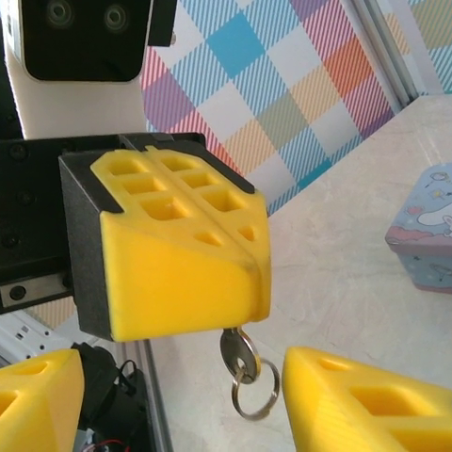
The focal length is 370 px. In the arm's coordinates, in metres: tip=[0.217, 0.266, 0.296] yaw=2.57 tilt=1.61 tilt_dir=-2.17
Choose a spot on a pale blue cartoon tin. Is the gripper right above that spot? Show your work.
Pale blue cartoon tin: pixel (443, 236)
Spot straight below the gripper: (181, 366)
Error right in the picture ≈ 0.156 m
Error up in the picture ≈ 0.238 m
Picture right, in the arm's axes = (cos(yaw), sin(yaw)) = (cos(2.57), sin(2.57)) = (-0.841, 0.541)
Picture up, in the arm's axes = (-sin(yaw), cos(yaw)) = (-0.541, -0.841)
Move = error right × picture right + error up × picture up = 0.156 × (-0.841, 0.541) + 0.238 × (-0.541, -0.841) = (-0.260, -0.116) m
Goal = tip + move = (0.217, 0.266) + (-0.260, -0.116) = (-0.043, 0.150) m
Distance to move = √((-0.260)² + (-0.116)²) = 0.285 m
Lined up (within 0.02 m)? 0.285 ≥ 0.02, so no
